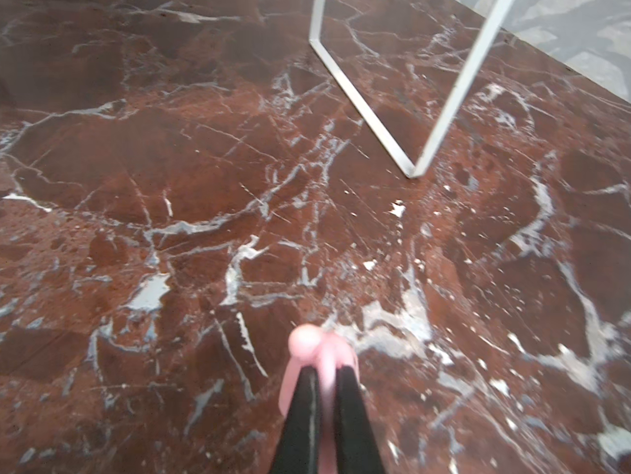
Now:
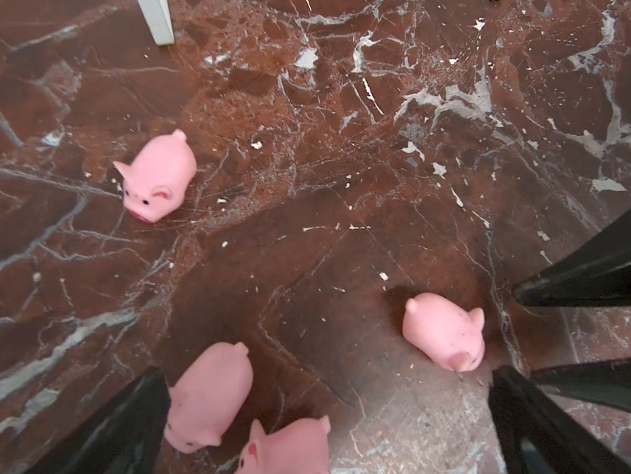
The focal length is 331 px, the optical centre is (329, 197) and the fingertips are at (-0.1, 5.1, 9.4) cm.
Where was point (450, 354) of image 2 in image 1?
out of view
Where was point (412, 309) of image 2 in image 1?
out of view
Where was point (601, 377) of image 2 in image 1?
out of view
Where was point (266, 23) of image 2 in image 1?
[96, 242]
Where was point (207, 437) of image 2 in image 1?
out of view
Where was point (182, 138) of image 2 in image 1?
out of view
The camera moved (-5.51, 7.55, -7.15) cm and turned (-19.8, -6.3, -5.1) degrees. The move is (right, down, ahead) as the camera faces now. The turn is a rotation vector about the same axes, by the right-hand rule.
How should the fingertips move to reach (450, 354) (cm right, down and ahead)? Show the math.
In image 1: out of view, so can't triangulate
Estimated depth ≈ 17.0 cm
Right of the camera ≈ 6.2 cm
Down from the camera ≈ 7.6 cm
From the fingertips = (right, down, depth) − fingertips = (6.2, 7.6, 17.0) − (-0.1, 5.1, 9.4) = (6.3, 2.5, 7.6) cm
Between the fingers? no
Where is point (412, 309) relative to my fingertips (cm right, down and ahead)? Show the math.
In image 1: out of view, so can't triangulate
Estimated depth ≈ 17.7 cm
Right of the camera ≈ 4.5 cm
Down from the camera ≈ 5.6 cm
From the fingertips = (right, down, depth) − fingertips = (4.5, 5.6, 17.7) − (-0.1, 5.1, 9.4) = (4.6, 0.5, 8.3) cm
Between the fingers? no
